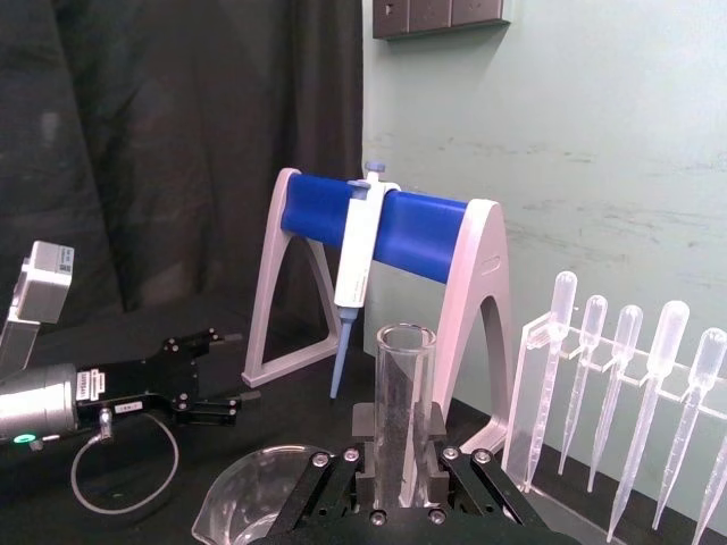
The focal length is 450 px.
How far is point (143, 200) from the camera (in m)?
0.755
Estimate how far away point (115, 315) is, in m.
0.766
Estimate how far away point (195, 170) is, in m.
0.796
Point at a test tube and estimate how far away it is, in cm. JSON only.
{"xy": [404, 357], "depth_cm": 12.8}
